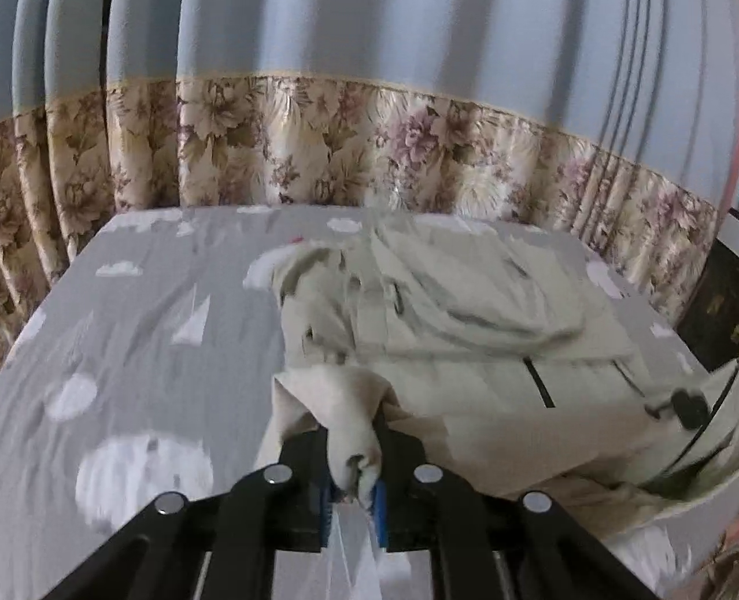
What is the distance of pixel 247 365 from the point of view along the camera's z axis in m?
0.315

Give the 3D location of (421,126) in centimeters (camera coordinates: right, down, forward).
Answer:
(10.6, -34.0, 63.5)

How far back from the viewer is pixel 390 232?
18.52 inches

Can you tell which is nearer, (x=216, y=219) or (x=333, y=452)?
(x=333, y=452)

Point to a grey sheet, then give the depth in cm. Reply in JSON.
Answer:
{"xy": [129, 372], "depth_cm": 27.6}

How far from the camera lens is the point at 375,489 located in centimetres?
7.7

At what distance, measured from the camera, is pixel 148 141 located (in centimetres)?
53.1

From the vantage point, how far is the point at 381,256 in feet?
1.439

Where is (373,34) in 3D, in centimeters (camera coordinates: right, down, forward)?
(1.5, -50.1, 53.5)

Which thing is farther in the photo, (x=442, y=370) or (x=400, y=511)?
(x=442, y=370)

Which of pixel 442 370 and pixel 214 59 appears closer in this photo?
pixel 442 370

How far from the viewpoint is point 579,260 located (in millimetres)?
648

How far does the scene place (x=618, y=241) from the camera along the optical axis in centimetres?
90.1

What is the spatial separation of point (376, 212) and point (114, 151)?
513 mm

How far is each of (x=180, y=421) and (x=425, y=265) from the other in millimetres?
309

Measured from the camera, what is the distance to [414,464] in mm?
82

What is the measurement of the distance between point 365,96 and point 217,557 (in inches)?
29.24

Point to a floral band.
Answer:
(326, 147)

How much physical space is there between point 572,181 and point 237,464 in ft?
2.927

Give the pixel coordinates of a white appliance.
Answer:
[736,278]

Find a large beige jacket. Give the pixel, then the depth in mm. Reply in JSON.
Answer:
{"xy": [464, 348], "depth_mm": 359}
